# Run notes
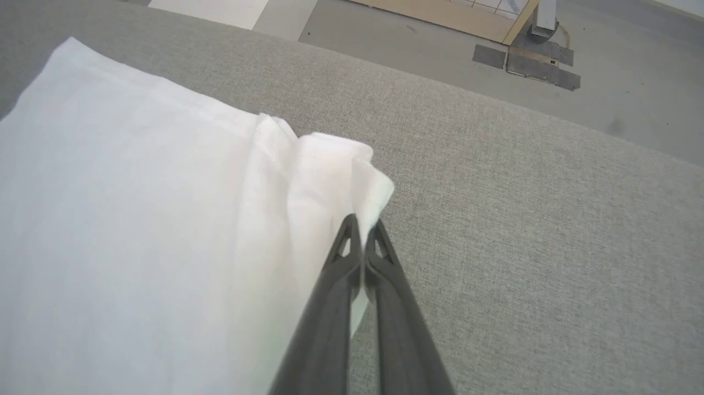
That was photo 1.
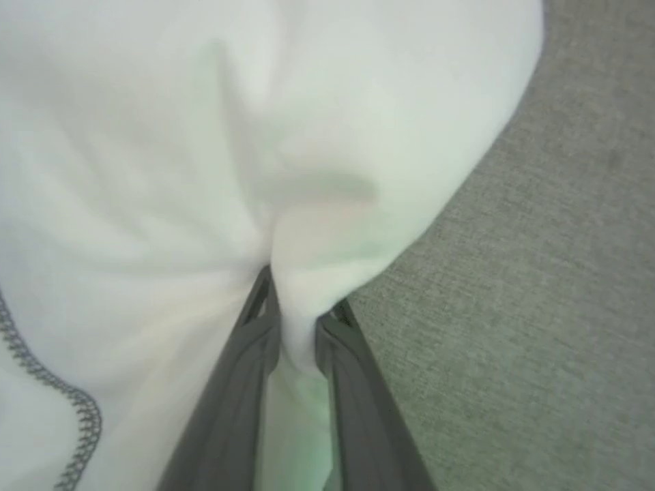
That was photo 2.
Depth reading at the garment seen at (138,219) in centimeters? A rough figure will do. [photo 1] ~15 cm
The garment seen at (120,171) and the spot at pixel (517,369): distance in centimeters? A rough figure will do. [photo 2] ~12 cm
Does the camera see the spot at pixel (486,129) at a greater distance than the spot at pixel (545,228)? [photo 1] yep
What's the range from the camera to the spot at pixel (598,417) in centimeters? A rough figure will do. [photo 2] ~9 cm
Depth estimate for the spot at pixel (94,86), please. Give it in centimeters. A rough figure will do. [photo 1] ~17 cm
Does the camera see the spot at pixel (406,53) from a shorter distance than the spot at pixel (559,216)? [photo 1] nope
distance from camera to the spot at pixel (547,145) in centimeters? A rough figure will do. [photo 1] ~17 cm
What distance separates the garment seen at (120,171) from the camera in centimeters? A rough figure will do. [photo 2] ~9 cm
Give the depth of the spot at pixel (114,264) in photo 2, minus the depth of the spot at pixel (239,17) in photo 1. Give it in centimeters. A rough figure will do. -38 cm
